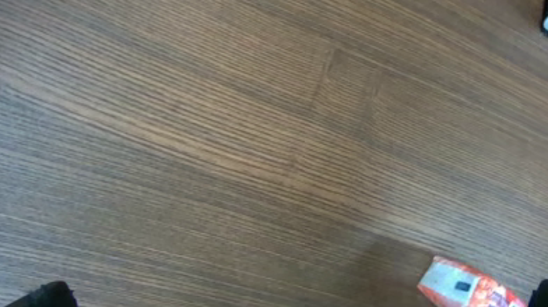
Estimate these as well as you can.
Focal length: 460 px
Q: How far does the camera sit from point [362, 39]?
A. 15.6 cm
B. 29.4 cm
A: B.
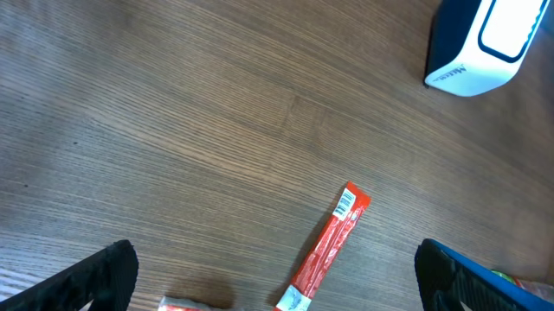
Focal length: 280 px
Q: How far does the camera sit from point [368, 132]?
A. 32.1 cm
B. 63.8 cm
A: A.
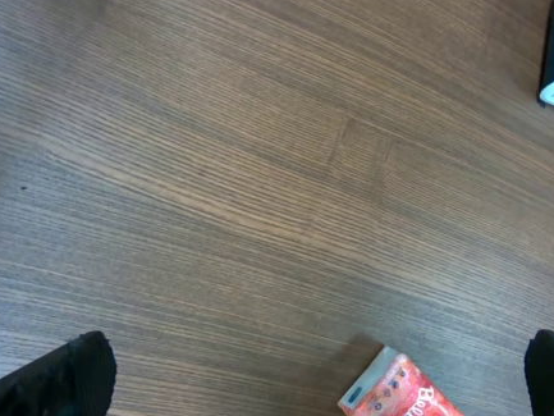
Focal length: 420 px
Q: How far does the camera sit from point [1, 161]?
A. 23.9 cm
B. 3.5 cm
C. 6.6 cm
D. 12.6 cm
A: A.
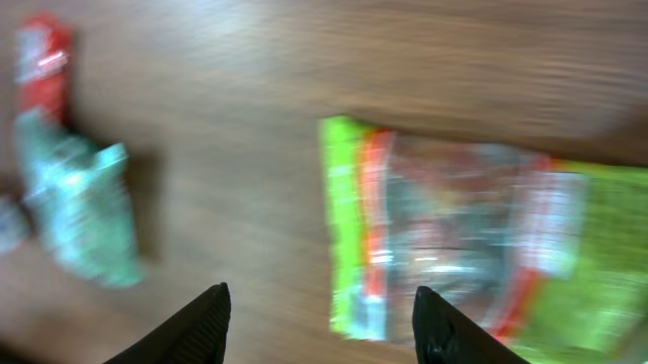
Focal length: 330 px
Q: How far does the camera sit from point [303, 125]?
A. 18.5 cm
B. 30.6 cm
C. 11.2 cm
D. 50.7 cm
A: A.
